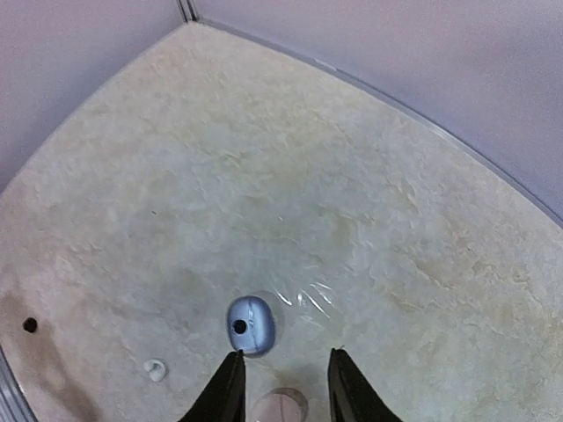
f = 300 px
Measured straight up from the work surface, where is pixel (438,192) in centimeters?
0.0 cm.
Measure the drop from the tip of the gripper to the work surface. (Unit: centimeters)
21.6 cm.
